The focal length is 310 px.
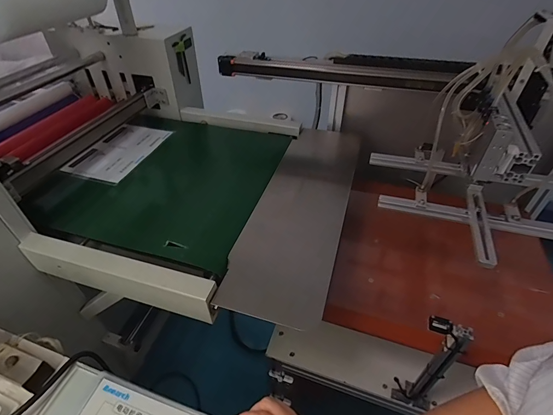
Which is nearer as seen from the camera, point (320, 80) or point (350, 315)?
point (350, 315)

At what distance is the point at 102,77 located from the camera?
1.08 m

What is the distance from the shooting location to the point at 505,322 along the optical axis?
645 millimetres

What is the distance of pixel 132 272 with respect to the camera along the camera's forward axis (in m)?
0.54

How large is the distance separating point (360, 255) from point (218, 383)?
2.417 feet

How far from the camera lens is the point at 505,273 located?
0.72m

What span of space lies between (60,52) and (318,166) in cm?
99.0

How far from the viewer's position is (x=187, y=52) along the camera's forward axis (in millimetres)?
1047

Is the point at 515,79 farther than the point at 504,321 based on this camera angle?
Yes

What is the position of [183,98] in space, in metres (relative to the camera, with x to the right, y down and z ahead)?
(-0.320, -0.372, 1.061)

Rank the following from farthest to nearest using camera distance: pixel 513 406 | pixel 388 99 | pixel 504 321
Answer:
1. pixel 388 99
2. pixel 504 321
3. pixel 513 406

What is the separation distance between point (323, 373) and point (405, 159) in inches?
20.72

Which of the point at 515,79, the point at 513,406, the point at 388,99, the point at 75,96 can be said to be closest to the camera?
the point at 513,406

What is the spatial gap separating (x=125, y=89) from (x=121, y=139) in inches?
9.23

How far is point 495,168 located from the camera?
57.2 centimetres

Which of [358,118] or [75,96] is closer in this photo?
[358,118]

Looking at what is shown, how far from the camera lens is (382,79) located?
833mm

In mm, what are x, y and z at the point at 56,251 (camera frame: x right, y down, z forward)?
(-418, 84, 576)

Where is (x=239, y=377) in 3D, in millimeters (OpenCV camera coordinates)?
(-146, 656, 1207)

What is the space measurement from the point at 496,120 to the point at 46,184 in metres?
1.00

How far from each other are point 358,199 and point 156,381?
0.96 m

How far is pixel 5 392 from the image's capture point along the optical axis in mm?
432

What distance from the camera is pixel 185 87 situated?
107.3cm
